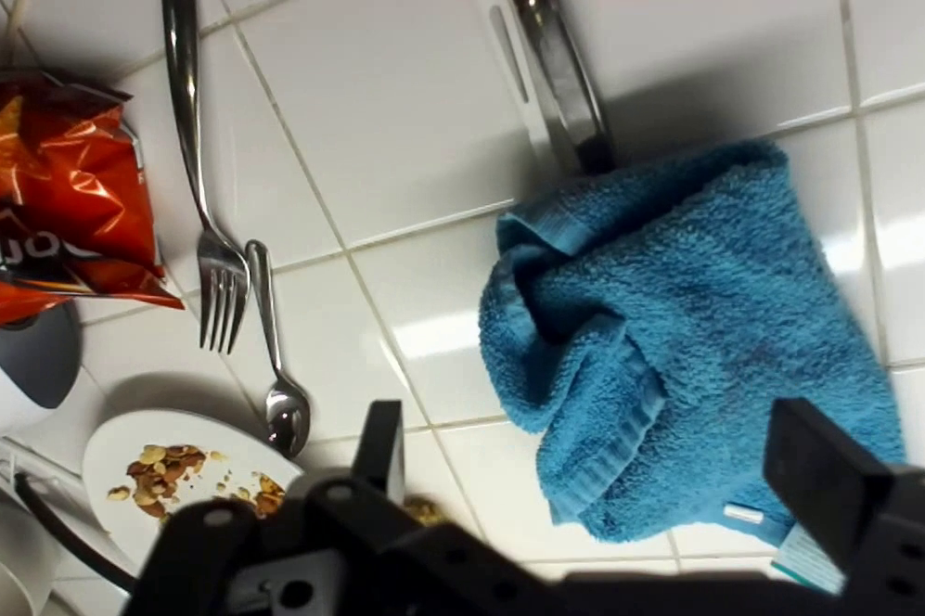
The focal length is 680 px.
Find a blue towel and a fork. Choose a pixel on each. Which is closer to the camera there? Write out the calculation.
Blue towel: at (667, 318), depth ≈ 26.3 cm
Fork: at (218, 253), depth ≈ 35.6 cm
Depths: 26.3 < 35.6
Answer: blue towel
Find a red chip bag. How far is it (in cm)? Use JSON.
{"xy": [36, 184], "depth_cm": 32.6}
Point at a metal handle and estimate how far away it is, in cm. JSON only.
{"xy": [255, 249], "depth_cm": 34.9}
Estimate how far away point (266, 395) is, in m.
0.408
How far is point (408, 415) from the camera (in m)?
0.387
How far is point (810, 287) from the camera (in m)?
0.255
